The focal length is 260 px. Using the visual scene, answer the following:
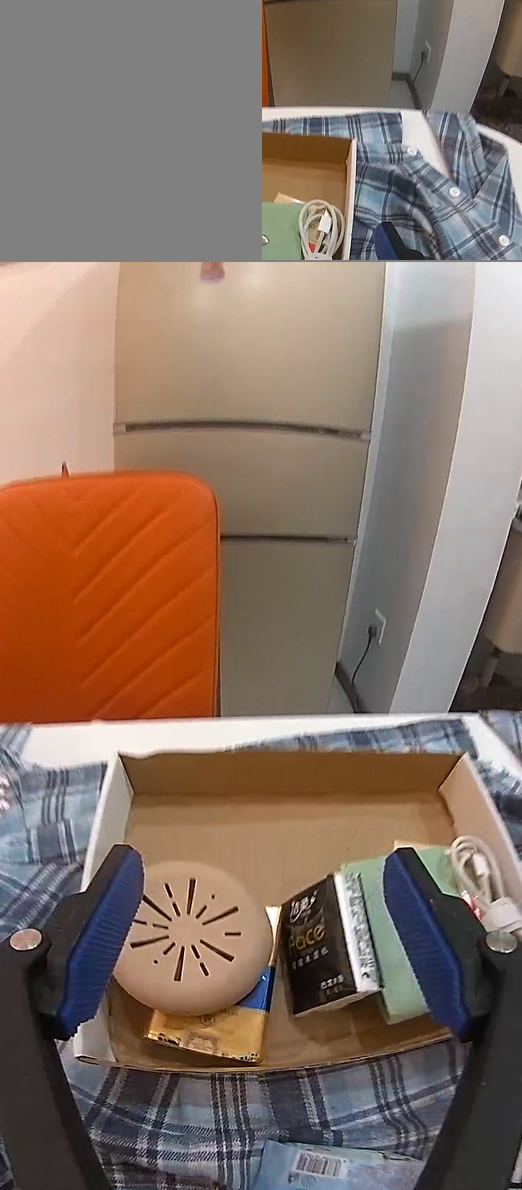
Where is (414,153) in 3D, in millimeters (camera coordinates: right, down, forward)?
(28, 27, 307)

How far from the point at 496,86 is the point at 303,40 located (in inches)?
55.39

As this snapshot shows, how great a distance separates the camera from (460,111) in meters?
1.368

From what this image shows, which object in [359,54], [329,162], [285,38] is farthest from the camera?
[359,54]

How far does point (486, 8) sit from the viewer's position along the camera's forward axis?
95.8 centimetres

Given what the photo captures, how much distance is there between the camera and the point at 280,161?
261 millimetres

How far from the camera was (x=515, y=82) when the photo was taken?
178.7 centimetres

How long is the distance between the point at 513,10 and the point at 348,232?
1.218 metres

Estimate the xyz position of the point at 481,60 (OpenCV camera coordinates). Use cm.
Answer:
(44.2, -32.5, 114.7)

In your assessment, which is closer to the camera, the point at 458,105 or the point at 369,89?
the point at 369,89

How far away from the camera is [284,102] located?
1.072 meters

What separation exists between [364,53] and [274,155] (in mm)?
784

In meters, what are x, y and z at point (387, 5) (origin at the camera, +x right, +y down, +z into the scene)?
(0.011, -0.439, 0.843)

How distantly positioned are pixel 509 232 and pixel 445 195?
3.33 inches

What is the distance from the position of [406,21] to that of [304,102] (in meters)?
0.786

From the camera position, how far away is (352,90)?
1092mm

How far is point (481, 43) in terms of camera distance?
1078 millimetres

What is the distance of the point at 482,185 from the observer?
0.276 meters

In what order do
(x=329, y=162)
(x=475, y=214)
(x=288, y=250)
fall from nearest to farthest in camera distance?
(x=288, y=250) → (x=475, y=214) → (x=329, y=162)

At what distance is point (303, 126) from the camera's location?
0.312m

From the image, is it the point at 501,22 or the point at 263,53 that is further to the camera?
the point at 501,22

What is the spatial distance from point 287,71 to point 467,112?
3.099 feet

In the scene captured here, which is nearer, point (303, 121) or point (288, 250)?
point (288, 250)
